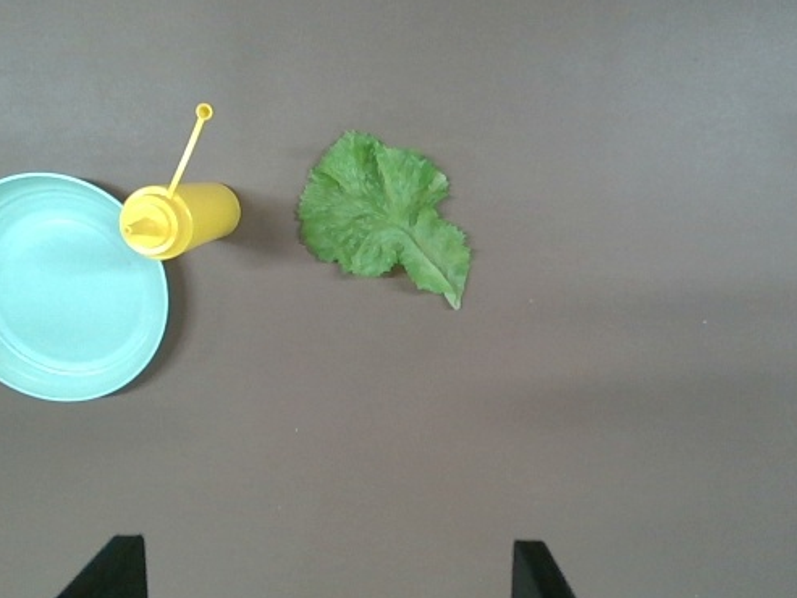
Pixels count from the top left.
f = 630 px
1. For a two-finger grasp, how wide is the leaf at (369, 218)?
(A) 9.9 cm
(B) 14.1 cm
(B) 14.1 cm
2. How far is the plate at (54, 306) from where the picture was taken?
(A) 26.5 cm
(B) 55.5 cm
(B) 55.5 cm
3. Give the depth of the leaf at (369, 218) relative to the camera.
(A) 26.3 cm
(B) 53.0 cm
(B) 53.0 cm
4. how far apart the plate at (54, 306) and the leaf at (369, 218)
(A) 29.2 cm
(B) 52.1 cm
(A) 29.2 cm
